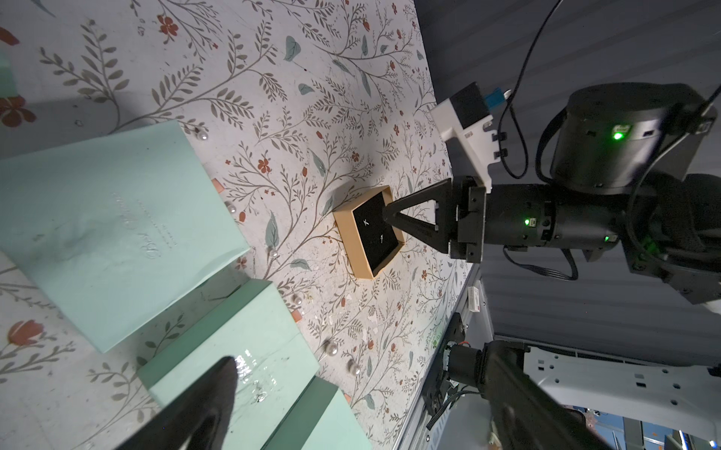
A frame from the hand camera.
The point at (620, 194) lies at roughly 17.9 cm from the camera.
The point at (250, 223) and the point at (415, 314) are 32.1 cm apart.
Between the point at (215, 104) and the point at (415, 314), the one that comes first in depth is the point at (215, 104).
The depth of the point at (250, 223) is 22.8 cm.
The photo places the point at (255, 335) at a depth of 18.8 cm.
The point at (274, 371) has a depth from the camera of 19.7 cm.
The range from the camera to the point at (642, 407) is 30.1 cm.
